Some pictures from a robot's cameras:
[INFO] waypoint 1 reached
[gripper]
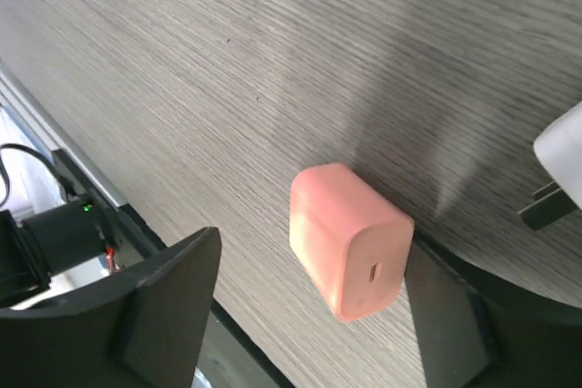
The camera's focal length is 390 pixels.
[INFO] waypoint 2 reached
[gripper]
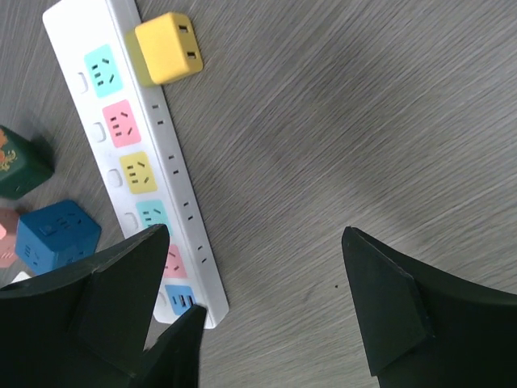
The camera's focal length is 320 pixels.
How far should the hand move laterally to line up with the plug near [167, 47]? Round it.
Left by 6 cm.
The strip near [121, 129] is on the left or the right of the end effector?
Left.
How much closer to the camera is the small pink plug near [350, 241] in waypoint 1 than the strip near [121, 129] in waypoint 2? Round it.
14 cm.
